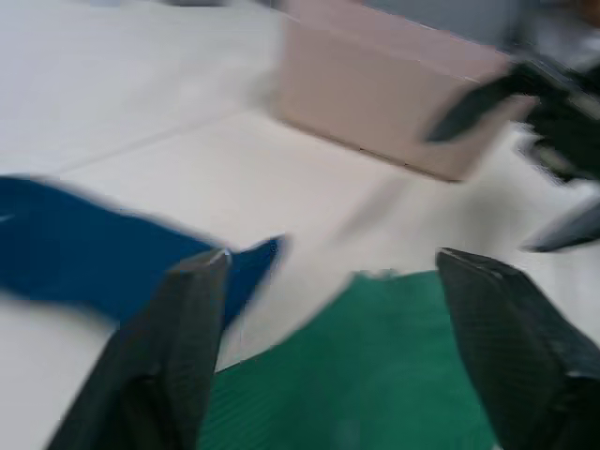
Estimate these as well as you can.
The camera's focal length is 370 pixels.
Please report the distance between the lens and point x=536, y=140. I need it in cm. Roughly 20.7 cm from the viewpoint.
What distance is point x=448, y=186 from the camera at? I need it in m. The camera is 0.356 m from point x=448, y=186.
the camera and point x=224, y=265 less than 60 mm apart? no
